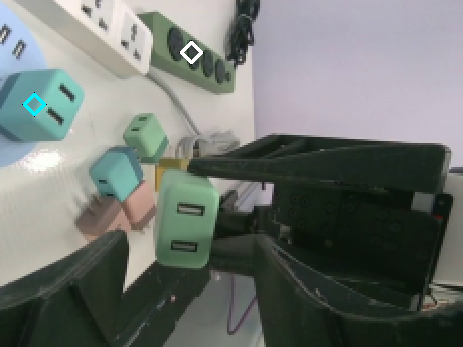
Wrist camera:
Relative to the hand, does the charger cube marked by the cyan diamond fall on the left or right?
left

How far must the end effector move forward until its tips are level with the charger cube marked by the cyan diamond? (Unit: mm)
roughly 75 millimeters

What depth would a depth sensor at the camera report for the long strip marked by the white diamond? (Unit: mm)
roughly 414 millimeters

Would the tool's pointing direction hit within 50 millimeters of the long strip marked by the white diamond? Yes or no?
no

